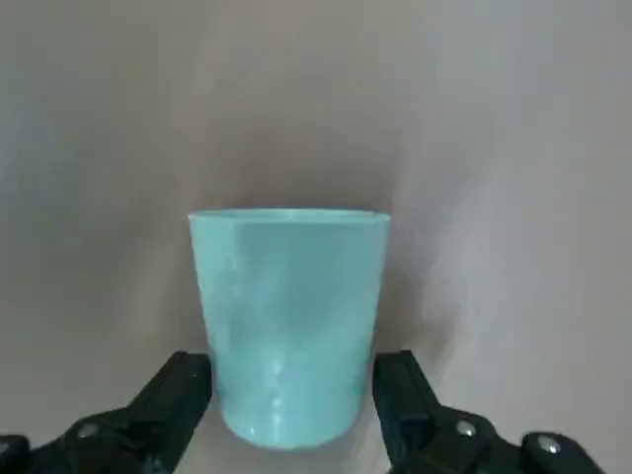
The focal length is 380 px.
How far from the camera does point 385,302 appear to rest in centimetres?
17.9

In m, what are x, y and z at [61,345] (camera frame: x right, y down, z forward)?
(-0.130, 0.053, 0.192)

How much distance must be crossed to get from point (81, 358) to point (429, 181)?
0.192 m

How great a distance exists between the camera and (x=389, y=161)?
0.587 ft

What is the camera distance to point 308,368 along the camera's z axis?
0.126 meters

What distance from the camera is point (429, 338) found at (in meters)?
0.178

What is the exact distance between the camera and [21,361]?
0.634ft

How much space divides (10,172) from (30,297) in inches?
2.55

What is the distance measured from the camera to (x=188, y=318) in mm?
187

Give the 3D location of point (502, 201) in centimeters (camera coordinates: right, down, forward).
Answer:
(8.4, -1.8, 17.5)

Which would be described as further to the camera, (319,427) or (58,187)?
(58,187)

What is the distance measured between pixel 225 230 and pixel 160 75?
0.375 ft

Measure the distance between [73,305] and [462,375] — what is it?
0.194 m

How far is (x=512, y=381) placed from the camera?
0.176m

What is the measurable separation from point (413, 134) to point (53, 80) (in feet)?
0.593

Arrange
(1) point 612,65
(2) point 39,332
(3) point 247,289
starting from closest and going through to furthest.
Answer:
(3) point 247,289 < (1) point 612,65 < (2) point 39,332

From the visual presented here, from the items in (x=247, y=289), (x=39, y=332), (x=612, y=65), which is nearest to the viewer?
(x=247, y=289)

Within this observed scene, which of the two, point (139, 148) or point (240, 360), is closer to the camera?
point (240, 360)

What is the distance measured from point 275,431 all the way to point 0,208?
7.10 inches

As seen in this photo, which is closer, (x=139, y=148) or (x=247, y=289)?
(x=247, y=289)

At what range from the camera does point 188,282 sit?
186 millimetres

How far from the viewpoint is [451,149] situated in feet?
0.580

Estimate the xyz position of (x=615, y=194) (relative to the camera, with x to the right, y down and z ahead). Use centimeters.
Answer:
(13.5, -2.1, 17.2)
